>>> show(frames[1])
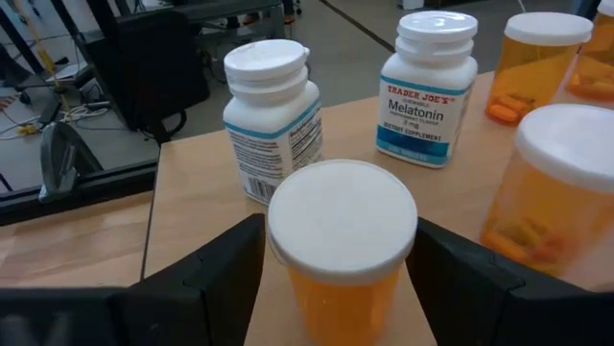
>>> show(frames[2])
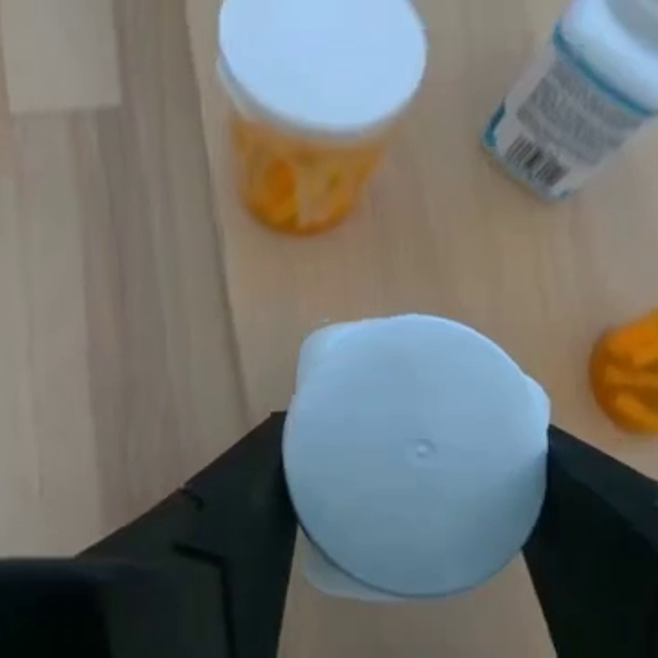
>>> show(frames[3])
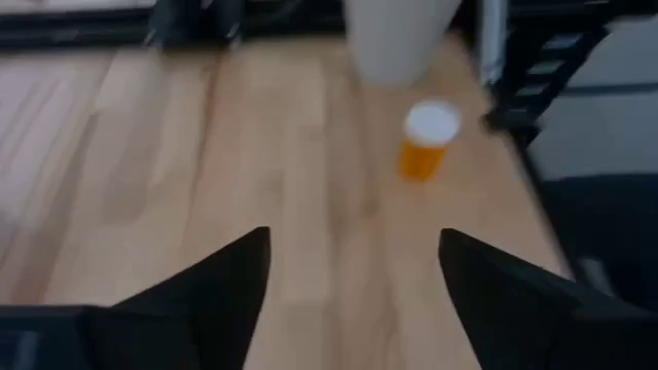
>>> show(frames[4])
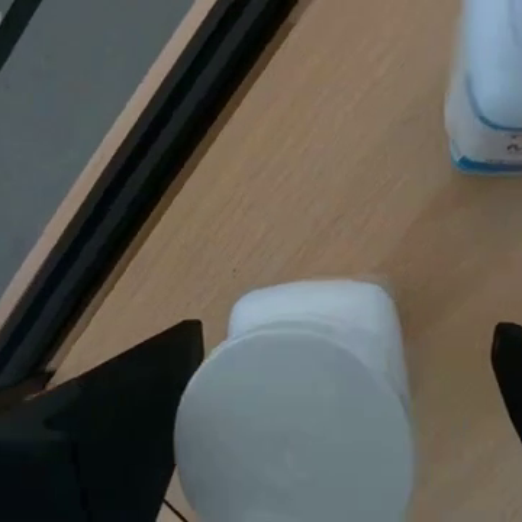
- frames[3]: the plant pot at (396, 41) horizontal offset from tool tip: 6 centimetres to the right
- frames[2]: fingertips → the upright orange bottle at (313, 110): 7 centimetres
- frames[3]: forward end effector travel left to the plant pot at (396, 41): 28 centimetres
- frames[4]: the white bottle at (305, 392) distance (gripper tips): 4 centimetres
